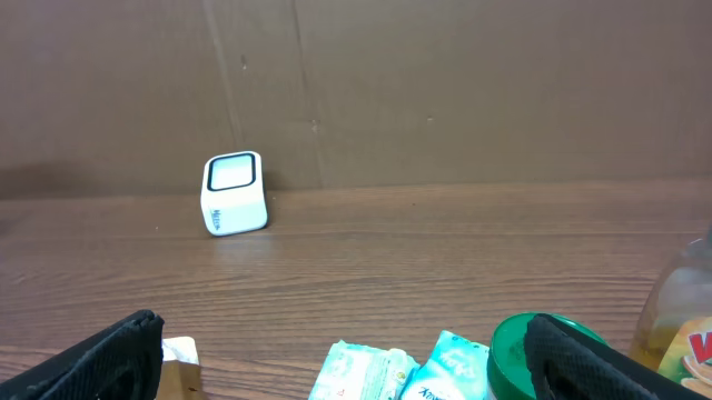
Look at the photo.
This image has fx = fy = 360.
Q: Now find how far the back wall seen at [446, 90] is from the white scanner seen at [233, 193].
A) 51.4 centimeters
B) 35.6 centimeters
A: B
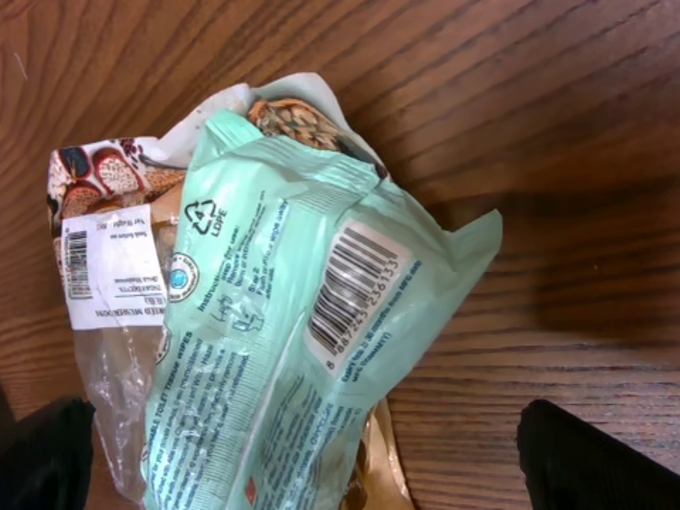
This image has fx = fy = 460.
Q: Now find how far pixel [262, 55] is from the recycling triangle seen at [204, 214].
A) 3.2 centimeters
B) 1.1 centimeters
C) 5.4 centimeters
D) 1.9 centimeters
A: C
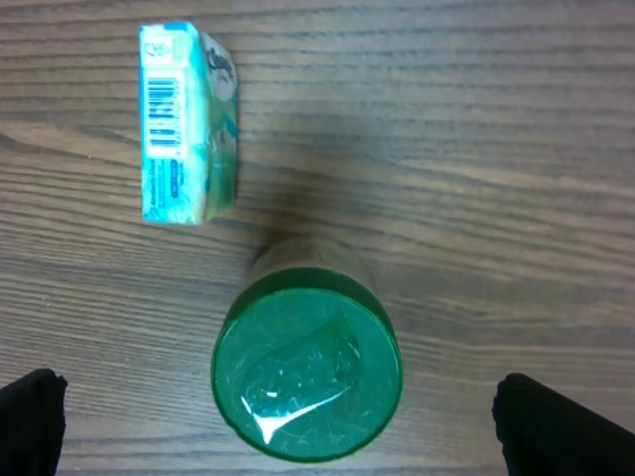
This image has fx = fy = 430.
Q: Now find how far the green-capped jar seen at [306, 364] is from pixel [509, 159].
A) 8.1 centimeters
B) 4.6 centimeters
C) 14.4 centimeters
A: C
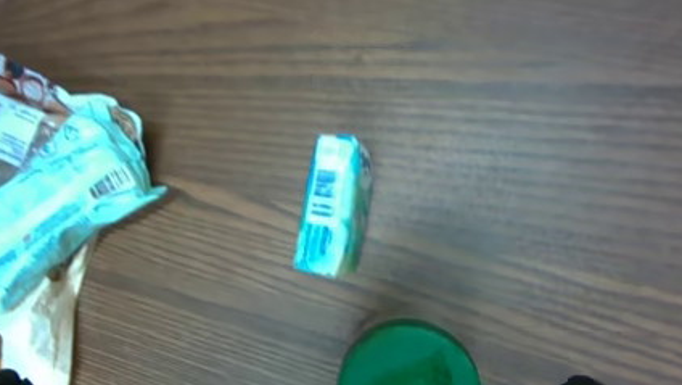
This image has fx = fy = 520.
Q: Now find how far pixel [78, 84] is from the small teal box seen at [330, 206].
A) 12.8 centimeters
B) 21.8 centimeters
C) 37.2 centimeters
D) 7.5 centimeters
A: B
